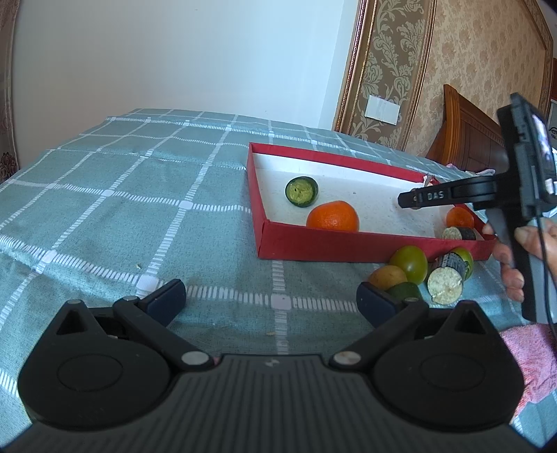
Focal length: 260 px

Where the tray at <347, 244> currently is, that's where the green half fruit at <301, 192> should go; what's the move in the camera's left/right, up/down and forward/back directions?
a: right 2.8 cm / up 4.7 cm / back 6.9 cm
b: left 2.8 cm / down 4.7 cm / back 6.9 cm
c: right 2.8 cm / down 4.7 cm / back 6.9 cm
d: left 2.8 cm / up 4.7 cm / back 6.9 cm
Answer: c
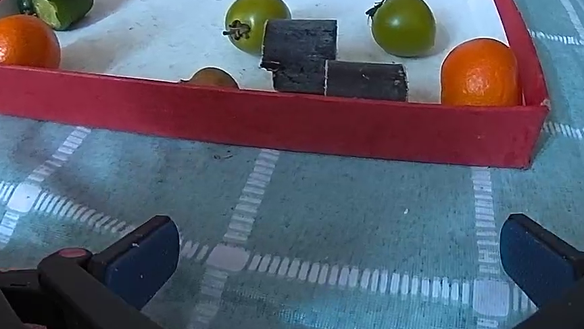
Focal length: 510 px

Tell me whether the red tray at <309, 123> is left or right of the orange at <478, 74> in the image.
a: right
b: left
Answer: b
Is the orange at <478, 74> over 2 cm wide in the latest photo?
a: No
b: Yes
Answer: b
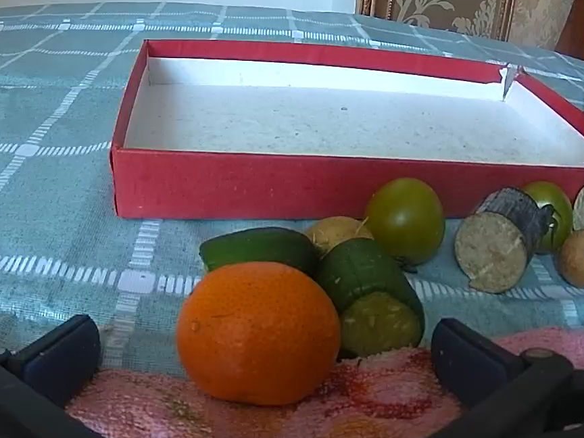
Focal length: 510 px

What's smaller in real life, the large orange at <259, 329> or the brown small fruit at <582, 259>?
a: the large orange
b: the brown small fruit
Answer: b
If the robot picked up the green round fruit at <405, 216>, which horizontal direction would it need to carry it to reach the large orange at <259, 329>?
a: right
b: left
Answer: b
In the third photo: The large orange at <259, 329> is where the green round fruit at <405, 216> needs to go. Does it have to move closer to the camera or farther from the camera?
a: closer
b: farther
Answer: a
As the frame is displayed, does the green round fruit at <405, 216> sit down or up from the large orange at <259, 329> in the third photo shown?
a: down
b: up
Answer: b
